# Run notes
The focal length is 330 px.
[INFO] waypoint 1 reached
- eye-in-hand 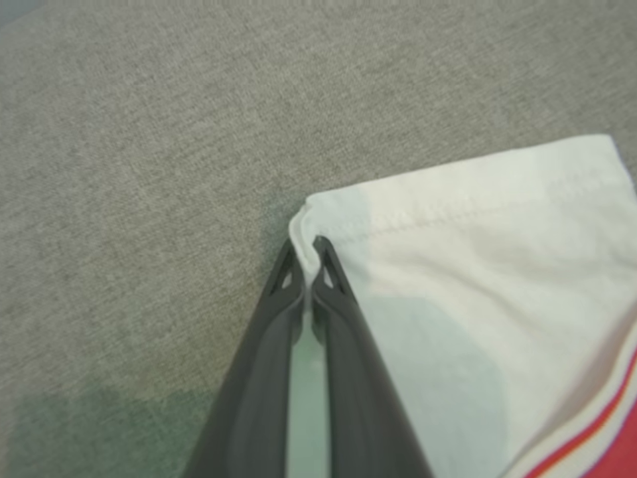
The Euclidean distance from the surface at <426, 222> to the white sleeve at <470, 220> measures 1.3 centimetres.
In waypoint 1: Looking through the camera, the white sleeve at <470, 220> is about 10.2 centimetres away.
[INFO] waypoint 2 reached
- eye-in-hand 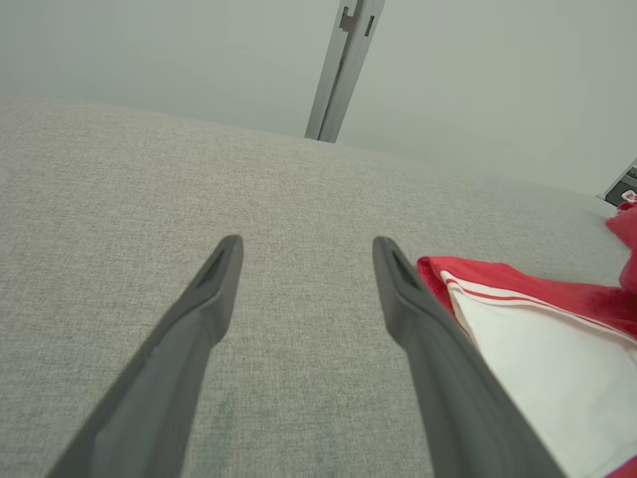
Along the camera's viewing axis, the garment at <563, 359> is 22.7 centimetres out.
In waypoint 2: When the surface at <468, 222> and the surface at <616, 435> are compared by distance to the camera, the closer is the surface at <616, 435>.
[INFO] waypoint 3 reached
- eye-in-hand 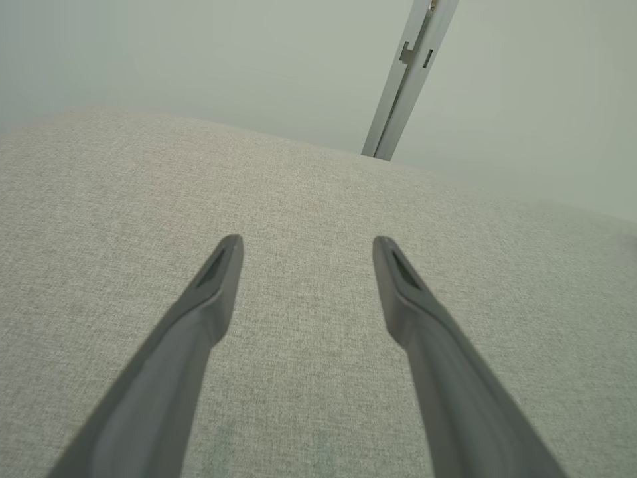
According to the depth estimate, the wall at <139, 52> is 60.4 centimetres from the camera.
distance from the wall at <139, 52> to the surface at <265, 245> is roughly 60.8 centimetres
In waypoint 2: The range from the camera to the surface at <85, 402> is 13.8 centimetres.
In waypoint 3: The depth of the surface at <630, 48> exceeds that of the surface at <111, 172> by 38.4 centimetres.
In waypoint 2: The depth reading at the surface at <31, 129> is 26.9 centimetres.
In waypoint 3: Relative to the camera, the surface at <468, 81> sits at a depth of 68.8 centimetres.
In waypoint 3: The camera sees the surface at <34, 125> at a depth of 33.0 centimetres.
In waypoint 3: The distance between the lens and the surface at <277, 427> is 16.4 centimetres.
